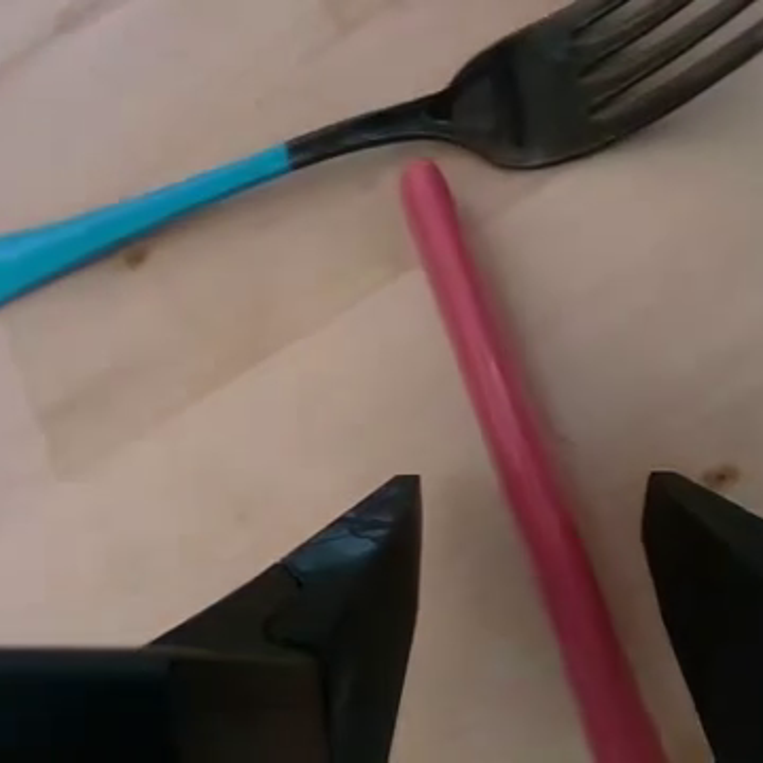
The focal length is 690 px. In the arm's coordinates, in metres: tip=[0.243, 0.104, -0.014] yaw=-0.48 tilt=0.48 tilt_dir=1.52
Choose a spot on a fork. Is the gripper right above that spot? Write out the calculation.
Fork: at (554, 94)
Going straight down, the gripper lands at: (526, 508)
Gap right in the image: about 0.005 m
Gap up in the image: about 0.070 m
Image right, in the arm's axes = (cos(yaw), sin(yaw)) = (cos(-0.48), sin(-0.48)) = (0.887, -0.462)
Image up, in the arm's axes = (-sin(yaw), cos(yaw)) = (0.462, 0.887)
Move = gap right * image right + gap up * image up = 0.005 * (0.887, -0.462) + 0.070 * (0.462, 0.887) = (0.037, 0.060) m
Goal = tip + move = (0.243, 0.104) + (0.037, 0.060) = (0.280, 0.164) m
Distance to move = sqrt(0.037^2 + 0.060^2) = 0.070 m
Lined up (within 0.02 m)? 0.070 >= 0.02, so no
